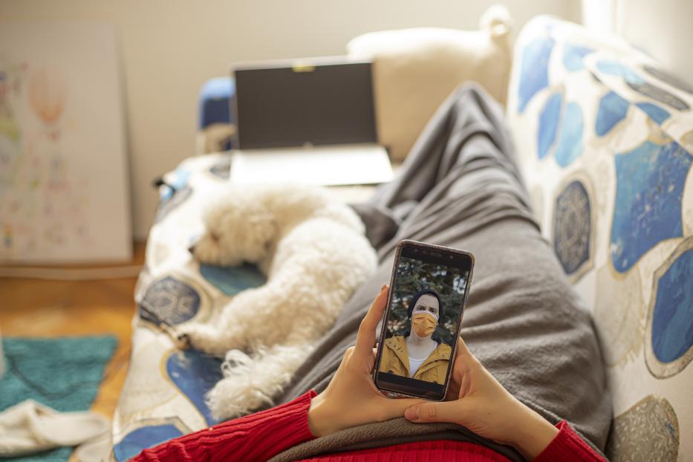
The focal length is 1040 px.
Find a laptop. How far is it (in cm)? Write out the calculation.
Location: (306, 124)
Edge pixels: (233, 109), (386, 151)
Apparent size = sqrt((386 - 233)^2 + (151 - 109)^2) = 159 px
Physical size: about 35.1 cm
Distance = focal length * physical size / apparent size = 1040 * 35.1 / 159 = 229.6 cm
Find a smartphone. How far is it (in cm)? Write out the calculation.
Location: (422, 320)
Edge pixels: (407, 396), (437, 246)
Apparent size = sqrt((437 - 407)^2 + (396 - 246)^2) = 153 px
Physical size: about 16.7 cm
Distance = focal length * physical size / apparent size = 1040 * 16.7 / 153 = 113.5 cm
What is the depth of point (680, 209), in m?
1.260
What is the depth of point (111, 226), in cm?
266.0
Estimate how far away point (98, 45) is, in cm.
254.9
